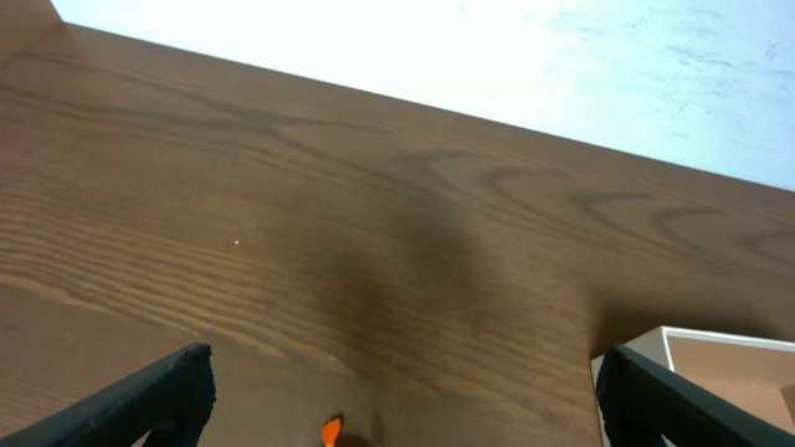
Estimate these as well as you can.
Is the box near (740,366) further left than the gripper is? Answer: nope
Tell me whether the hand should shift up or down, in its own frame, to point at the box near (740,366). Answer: down
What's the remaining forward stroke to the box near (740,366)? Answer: 6.9 in
